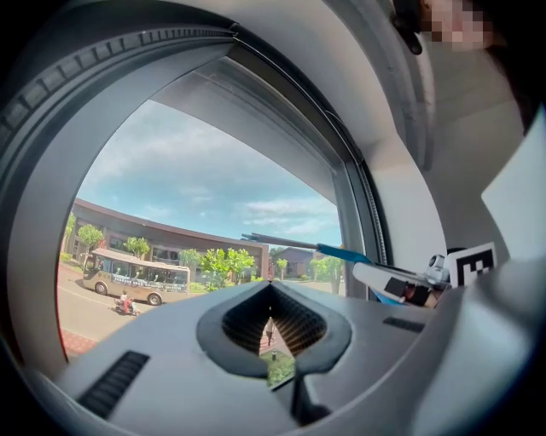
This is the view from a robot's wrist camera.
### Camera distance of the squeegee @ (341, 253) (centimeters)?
The depth is 18.2cm.

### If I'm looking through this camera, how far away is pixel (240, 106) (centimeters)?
It's 35.5cm away.

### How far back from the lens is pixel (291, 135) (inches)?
Depth: 19.6in.

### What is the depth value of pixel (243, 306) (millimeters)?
Roughly 72mm from the viewpoint.

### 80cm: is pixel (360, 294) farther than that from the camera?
Nope.

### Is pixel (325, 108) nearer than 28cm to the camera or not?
Nope.

